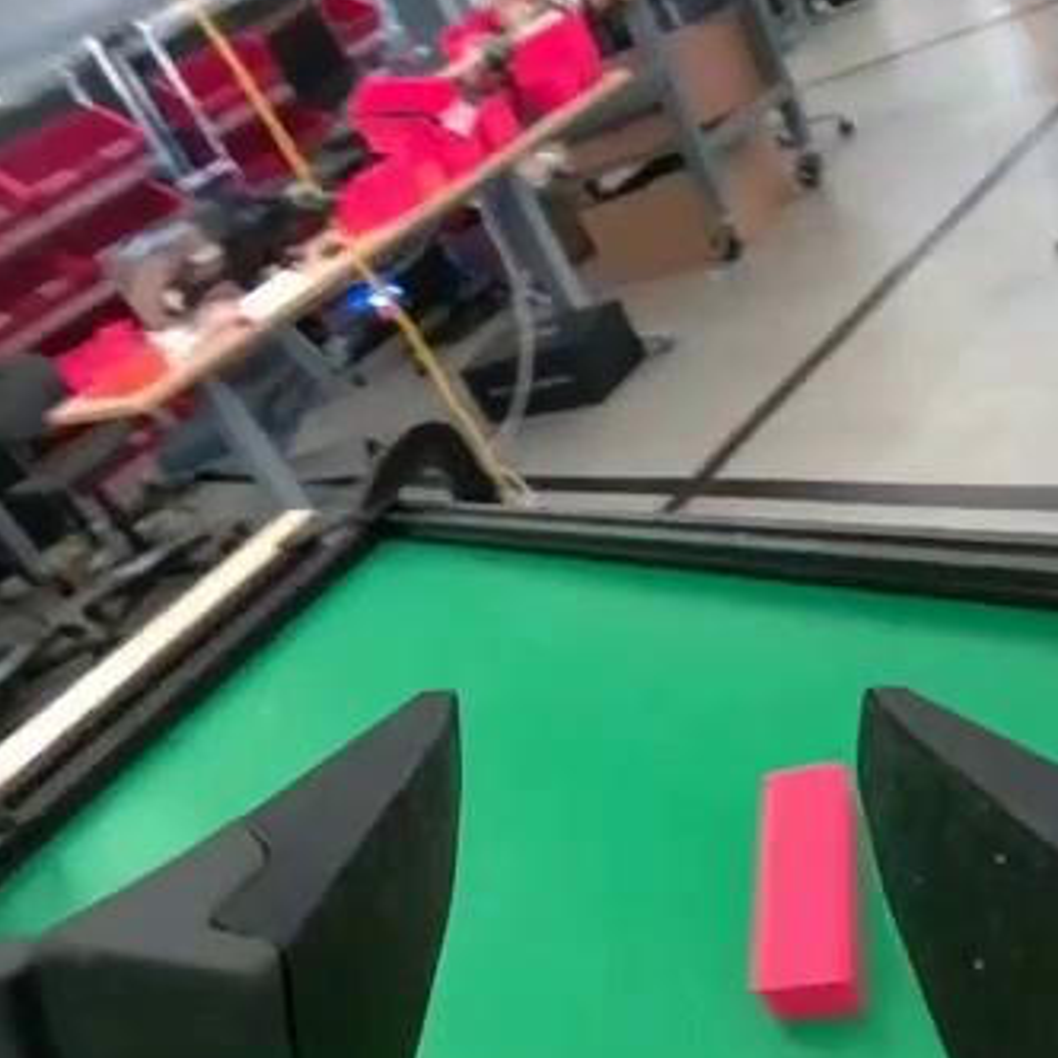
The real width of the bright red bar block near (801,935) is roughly 27 mm.
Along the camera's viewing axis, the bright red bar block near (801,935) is 273 mm out.
